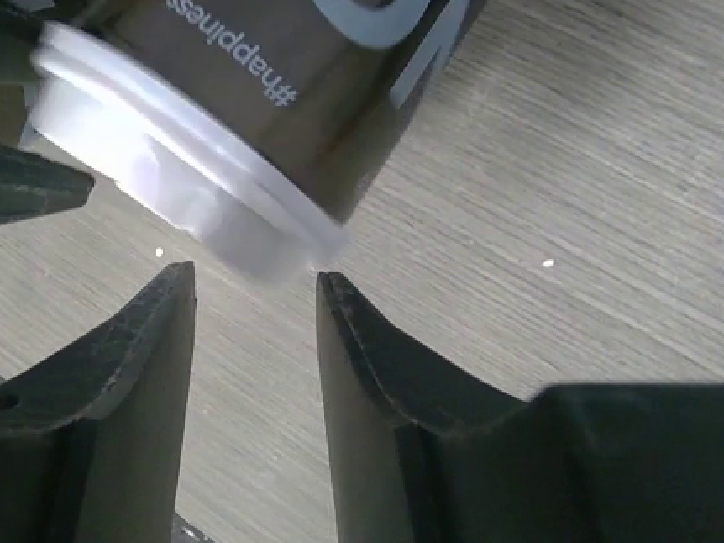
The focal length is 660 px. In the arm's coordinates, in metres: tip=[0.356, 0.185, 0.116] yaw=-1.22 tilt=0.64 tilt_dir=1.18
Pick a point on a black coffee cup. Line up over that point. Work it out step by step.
Black coffee cup: pixel (304, 5)
Going straight down, the gripper lands at: (398, 146)
Gap right in the picture ≈ 0.004 m
Gap up in the picture ≈ 0.060 m
Picture right, in the arm's axes = (cos(yaw), sin(yaw)) = (cos(-1.22), sin(-1.22)) = (0.344, -0.939)
Picture up, in the arm's axes = (-sin(yaw), cos(yaw)) = (0.939, 0.344)
Move = gap right * picture right + gap up * picture up = 0.004 * (0.344, -0.939) + 0.060 * (0.939, 0.344) = (0.058, 0.017) m
Goal = tip + move = (0.356, 0.185) + (0.058, 0.017) = (0.414, 0.202) m
Length of the move = sqrt(0.058^2 + 0.017^2) = 0.060 m
Lined up to begin with (within 0.02 m)? 0.060 >= 0.02, so no
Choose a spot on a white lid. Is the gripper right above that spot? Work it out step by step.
White lid: pixel (103, 106)
Going straight down, the gripper lands at: (398, 146)
Gap right in the picture ≈ -0.025 m
Gap up in the picture ≈ 0.043 m
Picture right, in the arm's axes = (cos(yaw), sin(yaw)) = (cos(-1.22), sin(-1.22)) = (0.344, -0.939)
Picture up, in the arm's axes = (-sin(yaw), cos(yaw)) = (0.939, 0.344)
Move = gap right * picture right + gap up * picture up = -0.025 * (0.344, -0.939) + 0.043 * (0.939, 0.344) = (0.032, 0.038) m
Goal = tip + move = (0.356, 0.185) + (0.032, 0.038) = (0.388, 0.223) m
Length of the move = sqrt(0.032^2 + 0.038^2) = 0.050 m
Lined up (within 0.02 m)? 0.050 >= 0.02, so no
